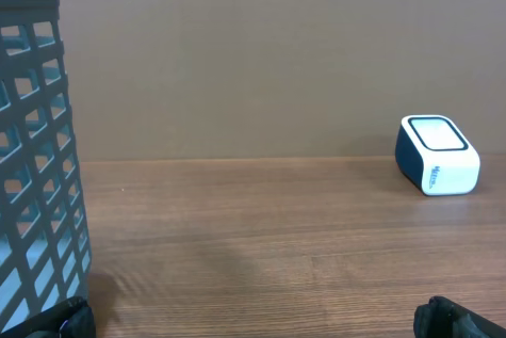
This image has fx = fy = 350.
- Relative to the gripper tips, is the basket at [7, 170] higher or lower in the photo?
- higher
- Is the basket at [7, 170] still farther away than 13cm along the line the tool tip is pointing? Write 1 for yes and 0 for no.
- 0
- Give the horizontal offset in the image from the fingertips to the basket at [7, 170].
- 13.0cm left
